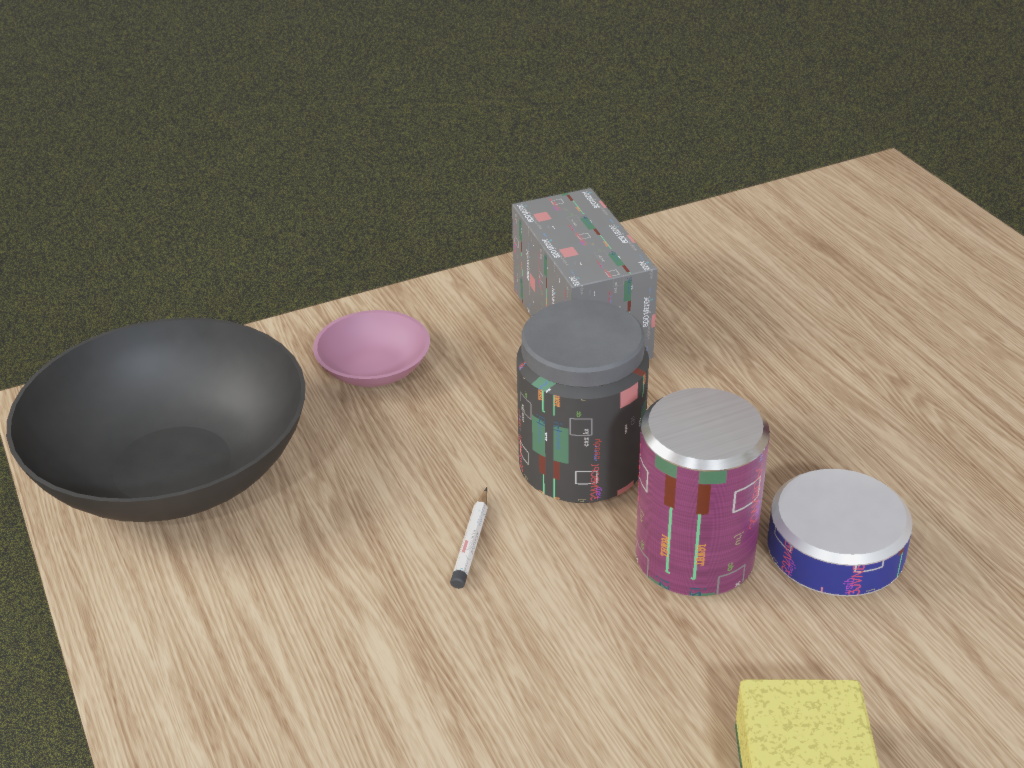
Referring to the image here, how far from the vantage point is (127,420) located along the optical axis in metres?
0.977

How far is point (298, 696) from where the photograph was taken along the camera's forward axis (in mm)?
791

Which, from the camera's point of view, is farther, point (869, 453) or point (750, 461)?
point (869, 453)

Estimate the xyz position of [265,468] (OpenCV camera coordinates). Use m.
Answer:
(-0.157, 0.054, 0.884)

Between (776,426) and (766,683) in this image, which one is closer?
(766,683)

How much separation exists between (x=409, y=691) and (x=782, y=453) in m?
0.316

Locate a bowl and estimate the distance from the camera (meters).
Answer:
(371, 347), 1.048 meters

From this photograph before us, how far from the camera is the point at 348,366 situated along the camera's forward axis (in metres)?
1.030

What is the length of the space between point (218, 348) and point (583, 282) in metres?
0.264

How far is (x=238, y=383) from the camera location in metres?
0.986

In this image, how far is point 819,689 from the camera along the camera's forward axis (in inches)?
29.05

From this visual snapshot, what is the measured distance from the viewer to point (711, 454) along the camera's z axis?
30.75 inches

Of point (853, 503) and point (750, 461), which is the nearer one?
point (750, 461)

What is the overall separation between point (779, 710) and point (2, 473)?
5.015ft

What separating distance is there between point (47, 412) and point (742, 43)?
95.25 inches

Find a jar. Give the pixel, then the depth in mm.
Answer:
(581,400), 853 mm

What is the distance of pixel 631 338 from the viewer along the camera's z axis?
867mm

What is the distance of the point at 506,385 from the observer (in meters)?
1.014

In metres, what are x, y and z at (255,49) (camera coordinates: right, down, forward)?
(-0.574, -0.749, 3.110)
